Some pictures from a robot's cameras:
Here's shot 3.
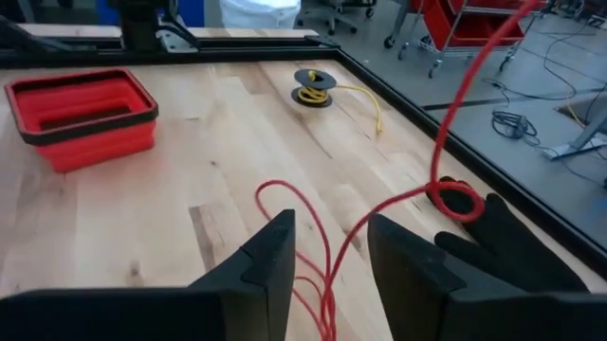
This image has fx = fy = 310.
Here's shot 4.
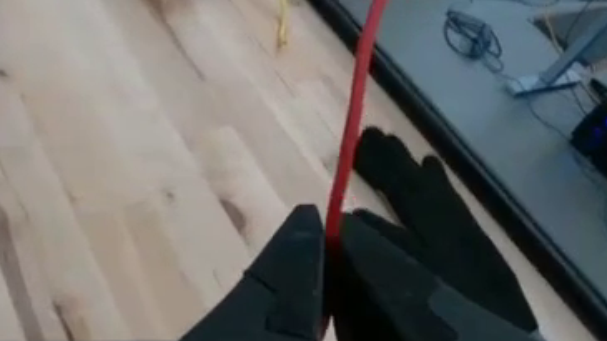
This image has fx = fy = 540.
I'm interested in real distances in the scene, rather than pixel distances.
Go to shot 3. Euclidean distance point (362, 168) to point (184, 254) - 226 millimeters.
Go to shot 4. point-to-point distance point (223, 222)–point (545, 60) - 2916 millimeters.
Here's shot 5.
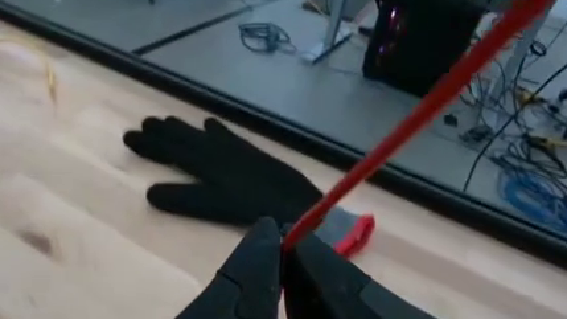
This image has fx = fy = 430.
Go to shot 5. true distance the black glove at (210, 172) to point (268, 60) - 2175 millimeters.
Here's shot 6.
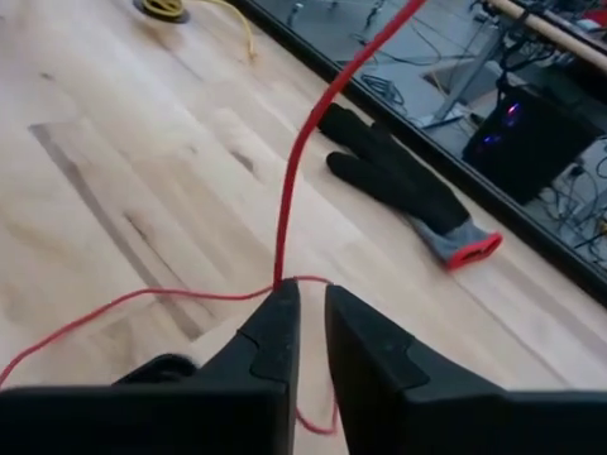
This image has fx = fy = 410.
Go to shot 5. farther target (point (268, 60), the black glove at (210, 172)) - Point (268, 60).
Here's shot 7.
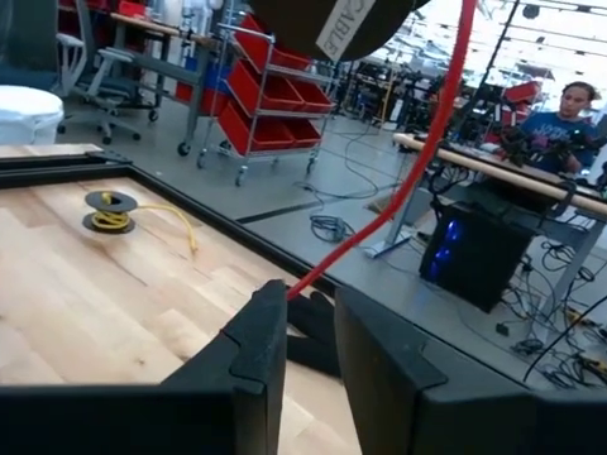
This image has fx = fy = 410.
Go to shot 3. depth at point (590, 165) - 2024 millimeters.
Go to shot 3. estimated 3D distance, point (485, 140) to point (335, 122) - 1979 millimeters.
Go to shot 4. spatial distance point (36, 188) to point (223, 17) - 249 millimeters.
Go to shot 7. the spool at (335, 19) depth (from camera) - 120 millimeters.
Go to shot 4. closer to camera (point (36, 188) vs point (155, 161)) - Point (36, 188).
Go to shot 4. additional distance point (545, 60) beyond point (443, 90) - 690 millimeters.
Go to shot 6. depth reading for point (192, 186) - 298 millimeters.
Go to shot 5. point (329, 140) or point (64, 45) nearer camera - Point (329, 140).
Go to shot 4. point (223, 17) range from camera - 476 millimeters.
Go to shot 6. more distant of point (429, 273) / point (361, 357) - Point (429, 273).
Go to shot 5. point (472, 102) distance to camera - 2448 millimeters.
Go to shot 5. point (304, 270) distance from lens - 80 millimeters.
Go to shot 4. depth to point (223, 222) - 335 millimeters.
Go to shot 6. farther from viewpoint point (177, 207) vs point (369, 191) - Point (369, 191).
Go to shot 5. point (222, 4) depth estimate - 3062 millimeters.
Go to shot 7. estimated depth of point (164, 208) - 636 millimeters.
